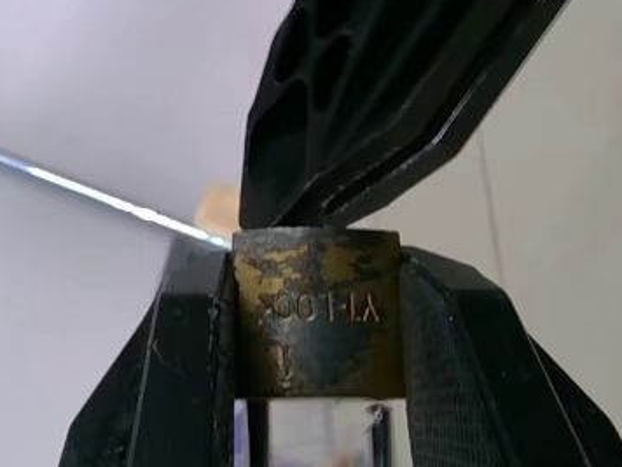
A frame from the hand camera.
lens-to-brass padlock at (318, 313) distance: 95 millimeters
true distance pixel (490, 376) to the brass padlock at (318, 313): 31 millimeters
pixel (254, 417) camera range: 103 millimeters
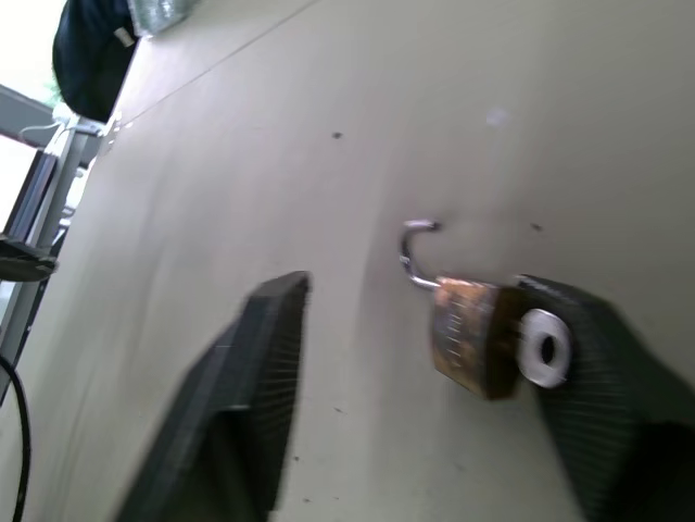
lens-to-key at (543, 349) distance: 80 millimeters
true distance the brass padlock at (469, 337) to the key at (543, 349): 14 millimeters
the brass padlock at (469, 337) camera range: 88 millimeters
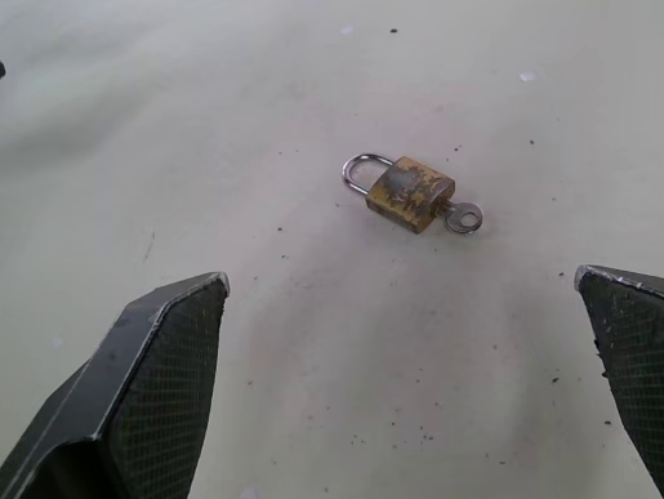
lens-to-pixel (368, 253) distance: 166 millimeters
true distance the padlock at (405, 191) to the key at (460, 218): 20 millimeters
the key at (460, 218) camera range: 164 millimeters
